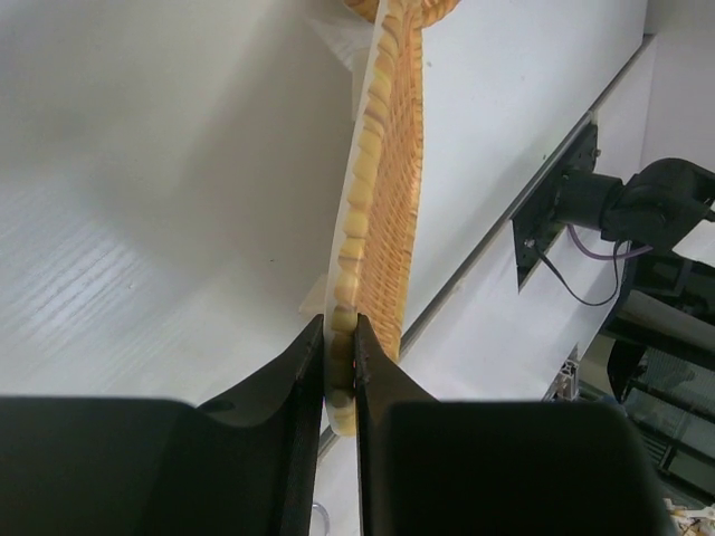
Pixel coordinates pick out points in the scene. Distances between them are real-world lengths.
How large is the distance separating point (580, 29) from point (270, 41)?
38.0 cm

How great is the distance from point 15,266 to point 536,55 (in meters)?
0.429

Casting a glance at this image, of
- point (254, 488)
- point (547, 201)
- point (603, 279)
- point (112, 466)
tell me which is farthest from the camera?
point (603, 279)

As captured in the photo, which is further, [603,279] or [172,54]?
[603,279]

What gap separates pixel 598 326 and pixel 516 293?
1.786 ft

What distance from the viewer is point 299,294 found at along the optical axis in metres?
0.291

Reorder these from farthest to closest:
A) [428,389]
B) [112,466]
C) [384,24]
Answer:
[428,389], [384,24], [112,466]

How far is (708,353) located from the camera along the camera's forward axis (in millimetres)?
2989

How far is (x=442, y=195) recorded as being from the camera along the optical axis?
371mm

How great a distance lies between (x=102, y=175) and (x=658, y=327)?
377.1 cm

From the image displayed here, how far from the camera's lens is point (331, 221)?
288 mm

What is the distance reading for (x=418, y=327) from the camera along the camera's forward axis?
16.13 inches

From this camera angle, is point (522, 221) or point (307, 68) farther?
point (522, 221)

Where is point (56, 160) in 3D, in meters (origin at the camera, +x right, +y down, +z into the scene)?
(-0.119, -0.044, 0.172)

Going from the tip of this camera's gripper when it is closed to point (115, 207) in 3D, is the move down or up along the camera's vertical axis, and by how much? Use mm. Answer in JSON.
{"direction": "up", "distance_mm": 45}

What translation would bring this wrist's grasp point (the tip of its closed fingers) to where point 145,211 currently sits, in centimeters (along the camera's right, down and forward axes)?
(-9.2, -4.5, 5.3)

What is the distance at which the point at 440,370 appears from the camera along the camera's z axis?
46.7 cm

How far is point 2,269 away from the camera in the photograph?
0.171m

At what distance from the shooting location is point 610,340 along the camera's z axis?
11.974ft

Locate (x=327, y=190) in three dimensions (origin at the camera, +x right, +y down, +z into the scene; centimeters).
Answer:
(-1.9, -5.2, 27.7)

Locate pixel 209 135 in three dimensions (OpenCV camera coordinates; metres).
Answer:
(-0.072, -0.066, 0.212)

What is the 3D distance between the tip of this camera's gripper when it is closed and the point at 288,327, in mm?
152

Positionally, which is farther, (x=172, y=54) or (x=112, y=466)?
(x=172, y=54)

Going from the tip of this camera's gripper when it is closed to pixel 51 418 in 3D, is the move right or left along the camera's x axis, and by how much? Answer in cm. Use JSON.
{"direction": "left", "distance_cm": 1.7}

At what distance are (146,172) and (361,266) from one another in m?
0.125

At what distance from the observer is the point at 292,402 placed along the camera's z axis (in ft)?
0.257

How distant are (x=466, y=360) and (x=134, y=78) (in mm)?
433
